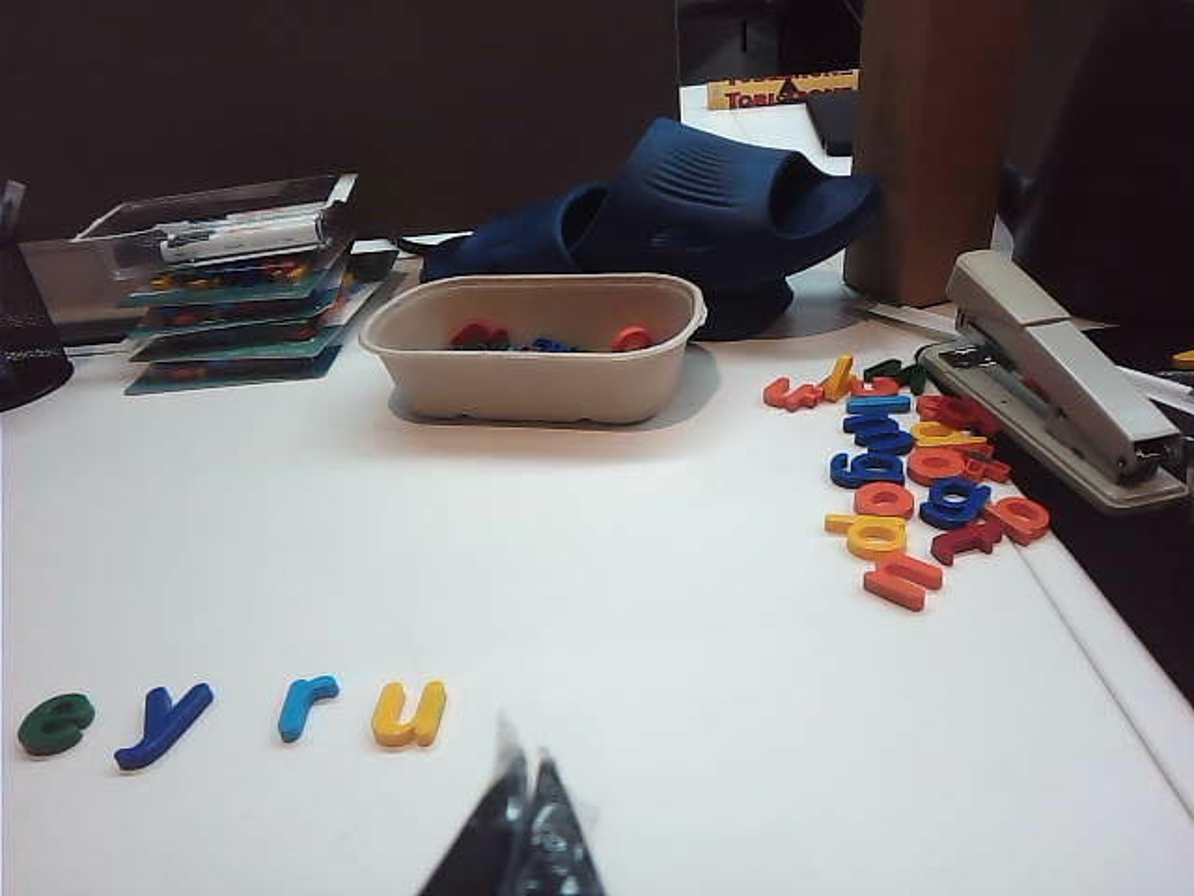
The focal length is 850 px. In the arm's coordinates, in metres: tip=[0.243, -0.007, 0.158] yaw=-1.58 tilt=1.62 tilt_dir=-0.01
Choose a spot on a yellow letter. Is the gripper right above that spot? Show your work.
Yellow letter: at (411, 712)
Going straight down, the gripper lands: below the image
Offset right in the image ≈ -0.079 m
Offset up in the image ≈ 0.149 m
Image right, in the arm's axes = (cos(yaw), sin(yaw)) = (cos(-1.58), sin(-1.58)) = (-0.009, -1.000)
Image up, in the arm's axes = (-sin(yaw), cos(yaw)) = (1.000, -0.009)
Move = offset right × image right + offset up × image up = -0.079 × (-0.009, -1.000) + 0.149 × (1.000, -0.009) = (0.150, 0.078) m
Target = tip + move = (0.243, -0.007) + (0.150, 0.078) = (0.393, 0.071) m
Length of the move = √(0.150² + 0.078²) = 0.169 m
Lined up (within 0.02 m)? 0.169 ≥ 0.02, so no
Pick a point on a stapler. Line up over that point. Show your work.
Stapler: at (1064, 385)
Going straight down, the gripper lands: below the image
Offset right in the image ≈ 0.191 m
Offset up in the image ≈ 0.278 m
Image right, in the arm's axes = (cos(yaw), sin(yaw)) = (cos(-1.58), sin(-1.58)) = (-0.009, -1.000)
Image up, in the arm's axes = (-sin(yaw), cos(yaw)) = (1.000, -0.009)
Move = offset right × image right + offset up × image up = 0.191 × (-0.009, -1.000) + 0.278 × (1.000, -0.009) = (0.276, -0.194) m
Target = tip + move = (0.243, -0.007) + (0.276, -0.194) = (0.519, -0.201) m
Length of the move = √(0.276² + (-0.194)²) = 0.337 m
Lined up to begin with (within 0.02 m)? 0.337 ≥ 0.02, so no
